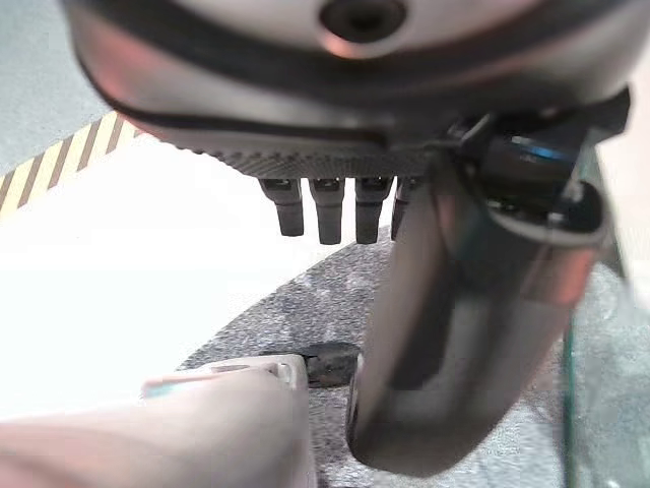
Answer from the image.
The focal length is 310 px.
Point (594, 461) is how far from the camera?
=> 52.0 cm
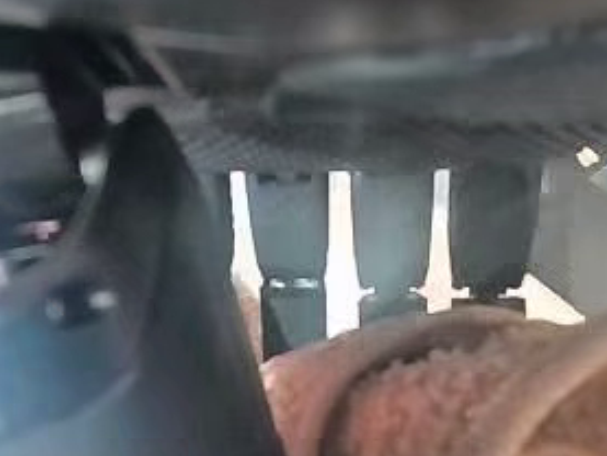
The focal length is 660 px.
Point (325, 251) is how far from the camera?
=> 13.7 cm
